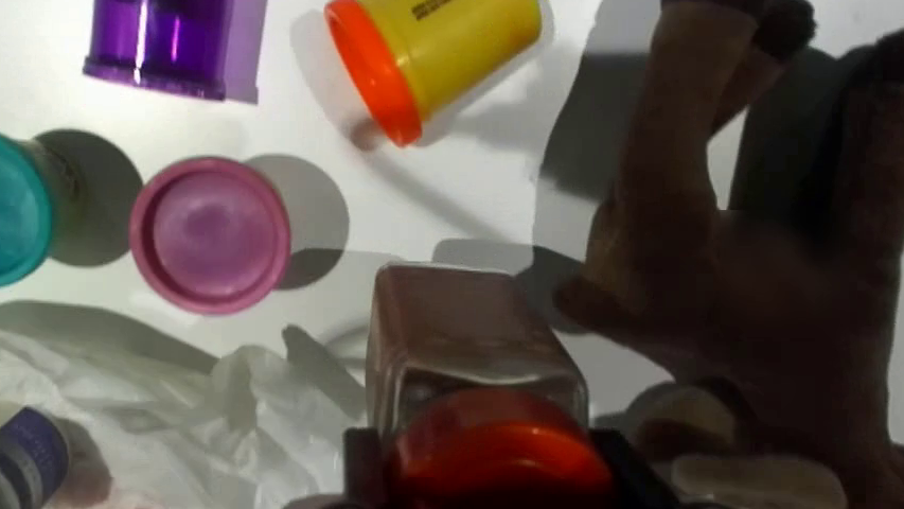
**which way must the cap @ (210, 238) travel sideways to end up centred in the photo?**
right

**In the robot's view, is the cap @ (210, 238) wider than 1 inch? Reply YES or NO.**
YES

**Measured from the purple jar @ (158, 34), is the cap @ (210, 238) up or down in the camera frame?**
down

